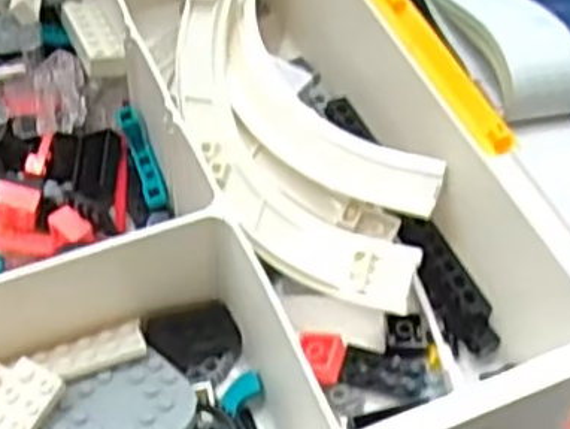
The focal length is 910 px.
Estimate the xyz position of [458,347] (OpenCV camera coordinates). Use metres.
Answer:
(0.069, 0.053, 0.358)

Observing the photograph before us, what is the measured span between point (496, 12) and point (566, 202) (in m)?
0.11

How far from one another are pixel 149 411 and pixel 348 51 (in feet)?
0.64

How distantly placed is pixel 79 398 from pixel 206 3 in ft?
0.61

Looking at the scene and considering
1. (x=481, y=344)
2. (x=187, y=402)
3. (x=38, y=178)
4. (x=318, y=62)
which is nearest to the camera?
(x=187, y=402)

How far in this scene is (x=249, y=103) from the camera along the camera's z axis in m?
0.39

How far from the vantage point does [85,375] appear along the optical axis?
1.038ft

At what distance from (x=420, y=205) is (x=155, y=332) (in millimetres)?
112

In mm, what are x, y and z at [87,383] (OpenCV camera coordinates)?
(-69, 59, 317)

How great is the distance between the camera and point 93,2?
425mm

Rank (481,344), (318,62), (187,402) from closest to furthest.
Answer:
(187,402), (481,344), (318,62)

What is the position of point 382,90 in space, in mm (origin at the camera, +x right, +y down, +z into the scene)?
(43, -54, 394)

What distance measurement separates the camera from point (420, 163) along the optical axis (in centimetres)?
35.7

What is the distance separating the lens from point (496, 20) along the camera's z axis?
45.9 cm

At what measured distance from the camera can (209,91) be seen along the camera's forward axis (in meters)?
0.39

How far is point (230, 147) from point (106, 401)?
12.0 centimetres

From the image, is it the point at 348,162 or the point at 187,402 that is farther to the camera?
the point at 348,162

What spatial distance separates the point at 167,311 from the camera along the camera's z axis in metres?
0.34

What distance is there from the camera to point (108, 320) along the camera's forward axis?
1.104 ft

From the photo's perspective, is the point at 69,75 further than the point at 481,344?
Yes

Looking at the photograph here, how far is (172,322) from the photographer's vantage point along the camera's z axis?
13.42 inches

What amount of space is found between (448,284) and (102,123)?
0.547 ft

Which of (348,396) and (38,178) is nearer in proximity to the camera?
(348,396)
